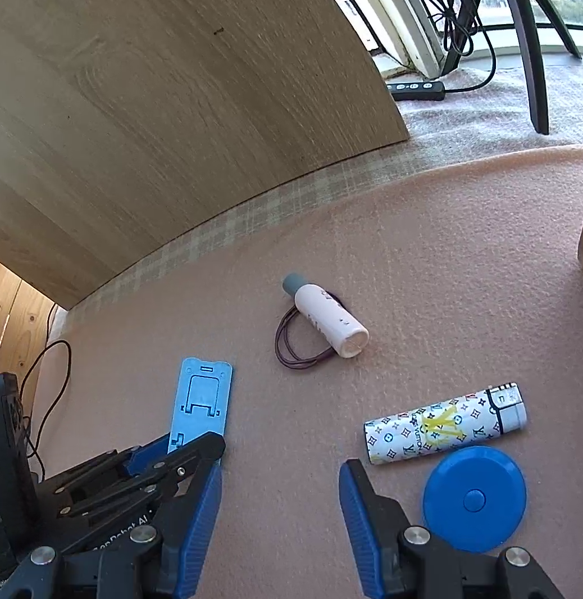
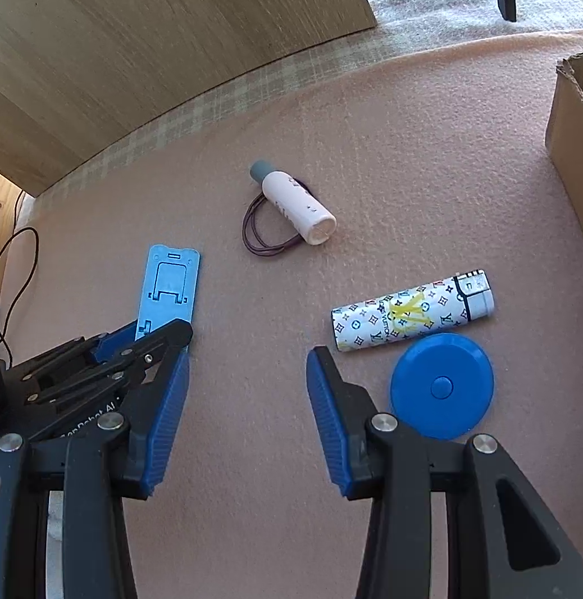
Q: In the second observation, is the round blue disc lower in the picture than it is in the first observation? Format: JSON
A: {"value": "no"}
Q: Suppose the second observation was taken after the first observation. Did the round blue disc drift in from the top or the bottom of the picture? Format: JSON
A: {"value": "the bottom"}
